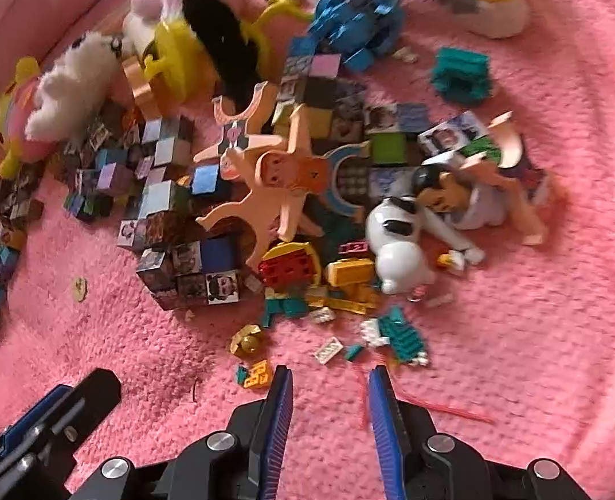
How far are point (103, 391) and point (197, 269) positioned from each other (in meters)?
0.11

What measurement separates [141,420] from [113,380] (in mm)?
131

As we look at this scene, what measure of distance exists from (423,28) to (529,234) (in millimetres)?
182

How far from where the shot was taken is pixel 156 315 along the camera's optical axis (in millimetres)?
246

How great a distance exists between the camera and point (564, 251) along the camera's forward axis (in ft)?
0.57

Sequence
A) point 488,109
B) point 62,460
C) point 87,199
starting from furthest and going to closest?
point 87,199, point 488,109, point 62,460

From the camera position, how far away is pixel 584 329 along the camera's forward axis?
0.511 ft

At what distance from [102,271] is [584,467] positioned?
0.37 m

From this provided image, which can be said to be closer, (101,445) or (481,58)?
(481,58)

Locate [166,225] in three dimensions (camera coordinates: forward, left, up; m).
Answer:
(0.217, 0.091, 0.017)

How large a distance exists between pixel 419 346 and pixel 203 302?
0.447 feet

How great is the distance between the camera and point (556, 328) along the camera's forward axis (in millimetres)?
164

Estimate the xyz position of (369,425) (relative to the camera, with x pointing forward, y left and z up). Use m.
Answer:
(0.184, -0.035, -0.100)

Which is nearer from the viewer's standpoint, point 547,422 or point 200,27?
point 547,422

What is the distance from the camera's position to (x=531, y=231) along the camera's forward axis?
177 millimetres

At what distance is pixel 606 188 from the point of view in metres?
0.16

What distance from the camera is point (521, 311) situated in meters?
0.18

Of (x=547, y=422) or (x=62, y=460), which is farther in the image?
(x=547, y=422)

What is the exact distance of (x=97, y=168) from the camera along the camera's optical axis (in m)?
0.26

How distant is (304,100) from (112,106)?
0.745ft

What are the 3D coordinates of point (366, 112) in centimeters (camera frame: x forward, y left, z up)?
(21.2, -3.6, 8.8)

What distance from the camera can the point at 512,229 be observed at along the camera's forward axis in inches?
7.50

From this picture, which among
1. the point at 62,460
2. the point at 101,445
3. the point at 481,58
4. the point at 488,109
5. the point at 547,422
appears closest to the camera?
the point at 62,460
